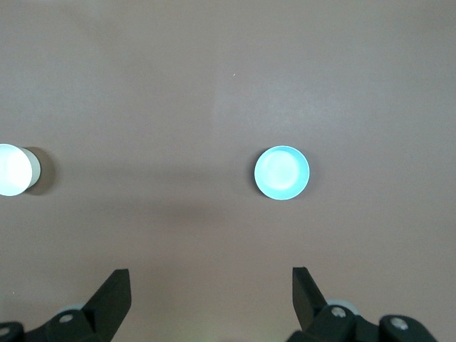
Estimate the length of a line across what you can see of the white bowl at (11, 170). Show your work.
Physical size: about 10.2 cm
Edges: (20, 147), (20, 193)
Size in the image = 193 - 147 = 46 px
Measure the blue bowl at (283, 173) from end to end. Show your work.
Physical size: about 12.3 cm
Edges: (254, 172), (309, 172)
Size in the image = 309 - 254 = 55 px
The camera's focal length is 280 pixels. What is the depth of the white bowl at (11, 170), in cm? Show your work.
Depth = focal length * physical size / size in the image = 280 * 10.2 / 46 = 62.1 cm
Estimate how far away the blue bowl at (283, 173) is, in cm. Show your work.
Depth = focal length * physical size / size in the image = 280 * 12.3 / 55 = 62.6 cm
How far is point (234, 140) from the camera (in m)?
0.634
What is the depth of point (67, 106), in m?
0.637
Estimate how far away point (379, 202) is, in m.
0.640
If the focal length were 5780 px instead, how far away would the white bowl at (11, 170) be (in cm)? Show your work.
Depth = focal length * physical size / size in the image = 5780 * 10.2 / 46 = 1281.7 cm
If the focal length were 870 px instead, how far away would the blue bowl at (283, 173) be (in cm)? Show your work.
Depth = focal length * physical size / size in the image = 870 * 12.3 / 55 = 194.6 cm
